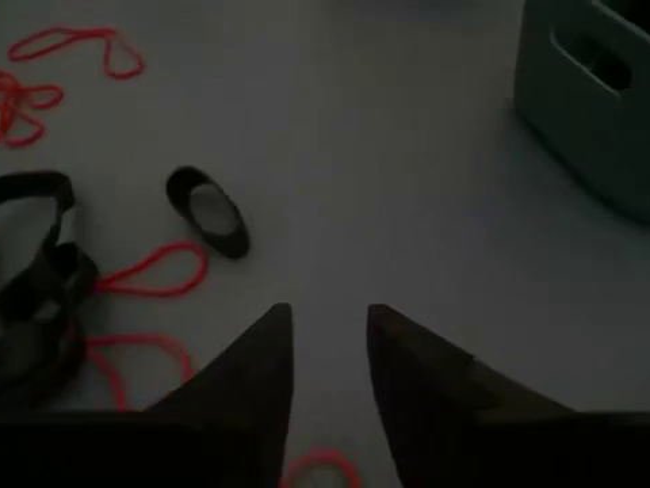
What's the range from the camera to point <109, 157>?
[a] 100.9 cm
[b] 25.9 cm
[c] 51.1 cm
b
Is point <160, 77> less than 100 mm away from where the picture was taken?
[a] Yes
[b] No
b
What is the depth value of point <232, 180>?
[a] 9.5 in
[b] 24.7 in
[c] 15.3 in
a
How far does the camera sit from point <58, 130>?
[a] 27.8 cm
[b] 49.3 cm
a
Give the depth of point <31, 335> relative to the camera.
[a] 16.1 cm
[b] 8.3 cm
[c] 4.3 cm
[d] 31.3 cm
a
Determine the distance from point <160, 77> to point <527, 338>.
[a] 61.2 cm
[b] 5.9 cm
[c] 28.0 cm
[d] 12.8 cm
c
